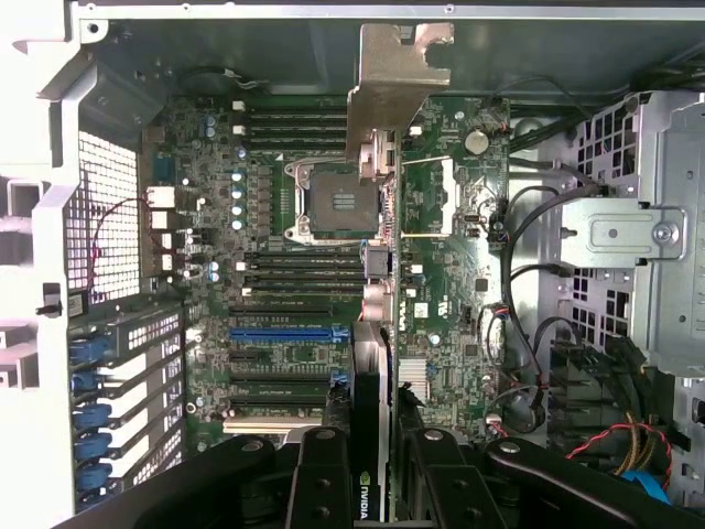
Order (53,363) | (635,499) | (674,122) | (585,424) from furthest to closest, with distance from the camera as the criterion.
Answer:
(585,424), (674,122), (53,363), (635,499)

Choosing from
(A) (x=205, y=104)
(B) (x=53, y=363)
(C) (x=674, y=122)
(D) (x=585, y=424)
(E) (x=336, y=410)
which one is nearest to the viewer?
(E) (x=336, y=410)

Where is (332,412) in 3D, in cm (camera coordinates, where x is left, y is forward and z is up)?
(0.6, 12.9, -4.2)

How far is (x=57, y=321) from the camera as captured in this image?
0.770ft

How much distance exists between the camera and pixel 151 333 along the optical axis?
1.065 feet

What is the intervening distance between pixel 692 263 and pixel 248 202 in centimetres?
34.1

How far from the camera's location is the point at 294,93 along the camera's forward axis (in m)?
0.369

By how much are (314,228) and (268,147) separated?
81mm

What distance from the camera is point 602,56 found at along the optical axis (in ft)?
0.948

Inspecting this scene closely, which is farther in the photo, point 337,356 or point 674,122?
point 337,356

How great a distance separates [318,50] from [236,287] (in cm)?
20.5

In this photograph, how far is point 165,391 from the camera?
352mm

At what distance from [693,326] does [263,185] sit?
0.344m

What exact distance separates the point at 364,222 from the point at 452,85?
13.2cm

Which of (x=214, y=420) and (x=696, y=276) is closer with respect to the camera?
(x=696, y=276)

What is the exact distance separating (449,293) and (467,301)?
17 mm

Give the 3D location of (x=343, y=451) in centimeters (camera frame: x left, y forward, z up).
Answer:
(0.2, 9.7, -4.1)

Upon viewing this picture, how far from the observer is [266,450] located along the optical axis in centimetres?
9.7

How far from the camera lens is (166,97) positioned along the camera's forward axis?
33.3cm

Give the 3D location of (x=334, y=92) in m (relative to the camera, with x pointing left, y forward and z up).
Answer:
(0.015, 0.367, 0.151)

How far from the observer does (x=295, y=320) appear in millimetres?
383

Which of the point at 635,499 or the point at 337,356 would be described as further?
the point at 337,356

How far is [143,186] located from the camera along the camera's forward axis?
0.349 m
